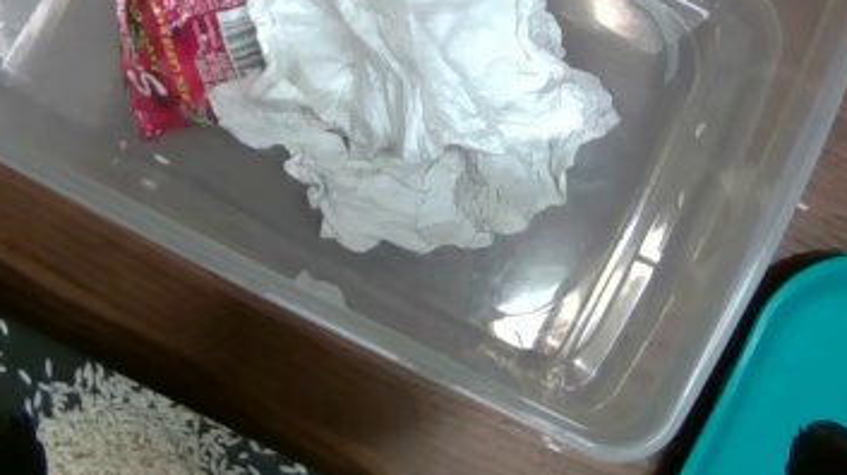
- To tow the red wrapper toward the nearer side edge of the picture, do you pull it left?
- yes
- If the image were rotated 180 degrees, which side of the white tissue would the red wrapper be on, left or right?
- right
